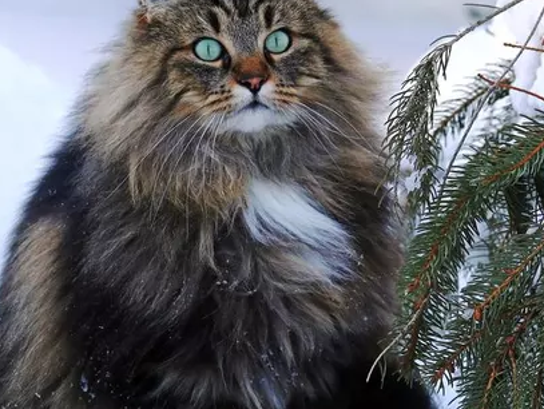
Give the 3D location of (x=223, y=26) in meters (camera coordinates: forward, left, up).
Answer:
(2.76, 0.11, 0.39)

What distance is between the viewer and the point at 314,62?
2.83m

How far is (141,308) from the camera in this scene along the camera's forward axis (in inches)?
102

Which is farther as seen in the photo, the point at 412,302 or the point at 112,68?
the point at 112,68

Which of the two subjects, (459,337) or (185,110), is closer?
(459,337)

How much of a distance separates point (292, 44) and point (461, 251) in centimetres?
79

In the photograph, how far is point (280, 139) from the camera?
2.75 metres

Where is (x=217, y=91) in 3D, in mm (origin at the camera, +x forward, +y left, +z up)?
(2691, 118, 243)

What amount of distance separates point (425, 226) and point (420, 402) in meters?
0.81

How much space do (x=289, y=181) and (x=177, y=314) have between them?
40 cm

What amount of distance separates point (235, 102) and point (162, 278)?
0.41m

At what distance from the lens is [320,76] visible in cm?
283

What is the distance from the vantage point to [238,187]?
268 centimetres

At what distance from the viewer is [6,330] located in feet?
9.62

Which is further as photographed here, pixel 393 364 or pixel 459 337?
pixel 393 364

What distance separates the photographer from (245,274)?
8.58 ft

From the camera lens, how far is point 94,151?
281cm

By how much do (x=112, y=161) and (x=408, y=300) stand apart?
843 mm

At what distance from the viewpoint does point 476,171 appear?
2.18m

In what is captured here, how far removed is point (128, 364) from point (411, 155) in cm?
75

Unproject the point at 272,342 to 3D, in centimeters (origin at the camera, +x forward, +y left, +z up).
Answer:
(258, 0, -29)
